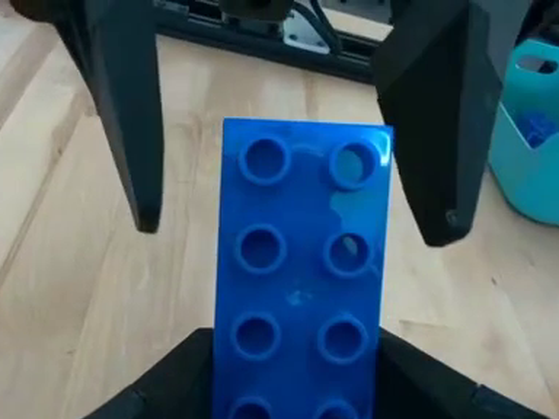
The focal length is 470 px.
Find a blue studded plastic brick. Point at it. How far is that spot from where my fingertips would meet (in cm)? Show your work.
Where the fingertips would meet: pixel (284, 343), depth ≈ 10.9 cm
Blue studded plastic brick: pixel (304, 182), depth ≈ 9.1 cm
Forward = object depth - fingertip depth = 9.1 - 10.9 = -1.8 cm
Right of the fingertips ≈ 0.2 cm
Down from the fingertips ≈ -3.4 cm
Total distance = sqrt(forward^2 + right^2 + down^2) = sqrt((-1.8)^2 + 0.2^2 + (-3.4)^2) = 3.9 cm
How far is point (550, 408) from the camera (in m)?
0.28
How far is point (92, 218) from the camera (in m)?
0.29
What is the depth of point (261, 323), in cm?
9.3
